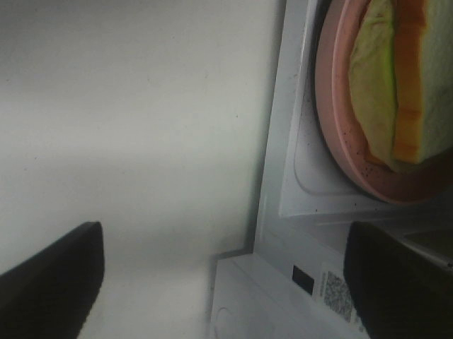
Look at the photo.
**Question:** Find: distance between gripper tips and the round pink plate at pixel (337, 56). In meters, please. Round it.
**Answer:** 0.18 m.

